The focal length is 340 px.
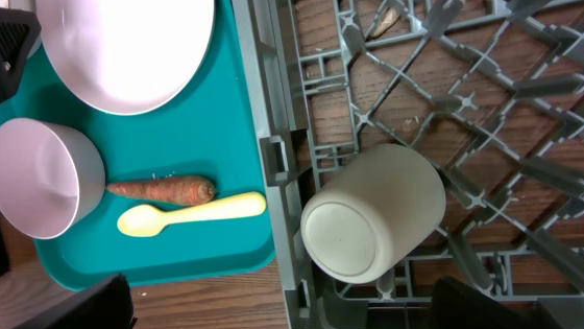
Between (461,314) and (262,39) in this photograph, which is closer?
(461,314)

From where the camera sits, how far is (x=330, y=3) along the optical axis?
0.270 m

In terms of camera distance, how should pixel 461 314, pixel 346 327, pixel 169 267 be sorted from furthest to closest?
pixel 169 267 → pixel 346 327 → pixel 461 314

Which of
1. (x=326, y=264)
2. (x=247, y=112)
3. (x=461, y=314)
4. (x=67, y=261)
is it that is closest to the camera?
(x=461, y=314)

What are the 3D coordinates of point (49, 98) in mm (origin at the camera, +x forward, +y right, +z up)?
(352, -261, 71)

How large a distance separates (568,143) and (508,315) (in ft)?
0.779

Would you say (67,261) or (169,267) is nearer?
(169,267)

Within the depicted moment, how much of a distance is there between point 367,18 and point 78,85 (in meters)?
0.273

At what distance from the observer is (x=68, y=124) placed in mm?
351

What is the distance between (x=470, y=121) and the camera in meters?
0.238

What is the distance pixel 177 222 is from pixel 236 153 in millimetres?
93

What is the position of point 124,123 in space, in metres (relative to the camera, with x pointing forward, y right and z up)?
(0.334, -0.168, 0.041)

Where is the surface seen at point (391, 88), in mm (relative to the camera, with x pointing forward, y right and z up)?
(267, 77, 59)

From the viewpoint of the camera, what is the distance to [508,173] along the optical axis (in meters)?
0.258

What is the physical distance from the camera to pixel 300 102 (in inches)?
10.34

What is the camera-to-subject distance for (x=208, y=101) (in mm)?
308

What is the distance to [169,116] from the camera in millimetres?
320

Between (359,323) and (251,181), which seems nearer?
(359,323)

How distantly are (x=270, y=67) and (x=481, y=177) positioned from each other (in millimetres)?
181

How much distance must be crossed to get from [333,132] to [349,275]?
132mm

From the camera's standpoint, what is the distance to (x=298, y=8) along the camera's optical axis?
10.90 inches

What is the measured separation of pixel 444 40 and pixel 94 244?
39.7 cm

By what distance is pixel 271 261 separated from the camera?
12.69 inches
